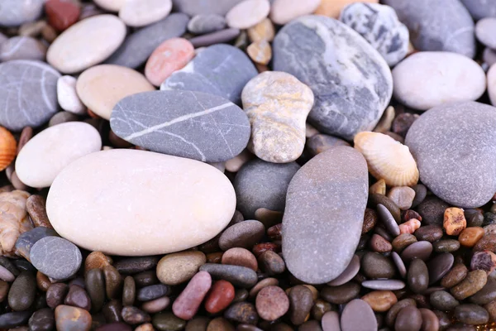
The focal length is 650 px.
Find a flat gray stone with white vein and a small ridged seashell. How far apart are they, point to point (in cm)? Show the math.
Flat gray stone with white vein: at (183, 124), depth ≈ 27.9 cm
Small ridged seashell: at (387, 159), depth ≈ 28.0 cm
Difference in the image plane ≈ 8.9 cm
Depth difference = 28.0 - 27.9 = 0.1 cm
Total distance = sqrt(difference in the image plane^2 + depth difference^2) = sqrt(8.9^2 + 0.1^2) = 8.9 cm
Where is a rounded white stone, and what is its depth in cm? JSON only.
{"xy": [139, 202], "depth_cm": 25.8}
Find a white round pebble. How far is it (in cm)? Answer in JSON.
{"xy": [437, 79], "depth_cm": 31.4}
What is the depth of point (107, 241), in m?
0.256
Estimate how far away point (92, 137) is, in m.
0.292
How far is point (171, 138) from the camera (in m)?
0.278
